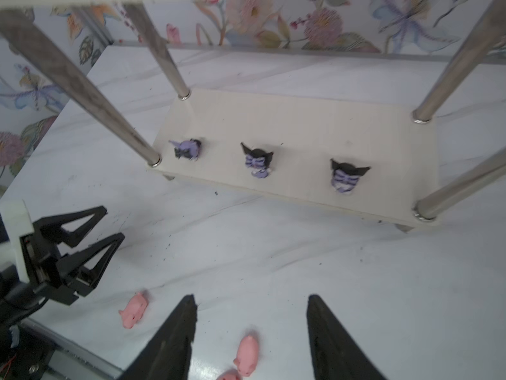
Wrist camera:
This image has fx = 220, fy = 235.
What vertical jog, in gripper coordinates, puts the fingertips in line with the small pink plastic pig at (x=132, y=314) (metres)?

down: 0.254 metres

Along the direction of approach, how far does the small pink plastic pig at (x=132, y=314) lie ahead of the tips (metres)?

approx. 0.166 metres

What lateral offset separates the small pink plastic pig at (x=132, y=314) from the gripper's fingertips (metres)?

left: 0.190 metres

